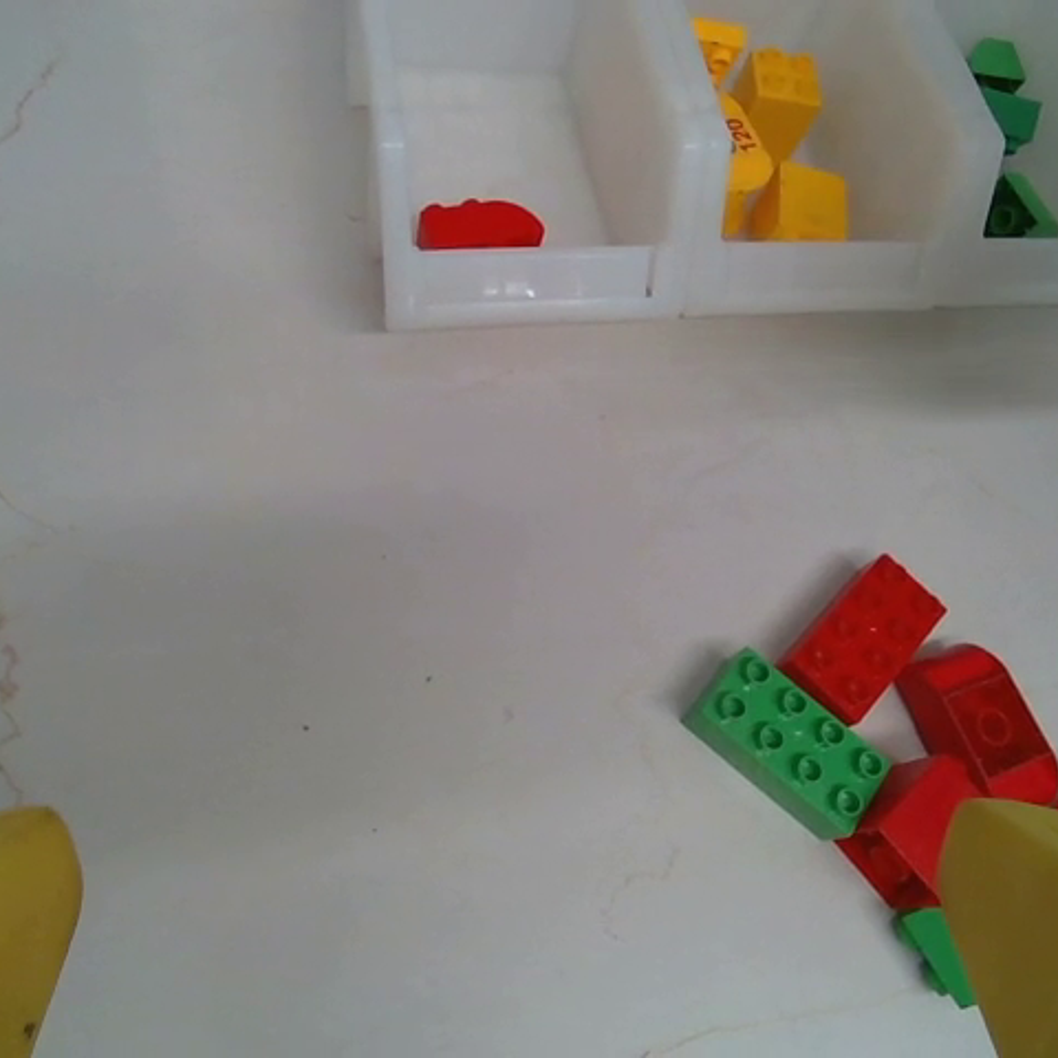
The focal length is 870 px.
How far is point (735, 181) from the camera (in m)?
0.375
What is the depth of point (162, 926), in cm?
25.9
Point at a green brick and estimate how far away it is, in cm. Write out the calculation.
Pixel: (790, 741)
Edges: (712, 683), (866, 808)
Size in pixels = sqrt((866 - 712)^2 + (808 - 683)^2) = 198 px
True size ≈ 6.4 cm
Distance from the camera = focal length * true size / size in pixels = 870 * 6.4 / 198 = 28.1 cm
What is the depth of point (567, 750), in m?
0.299
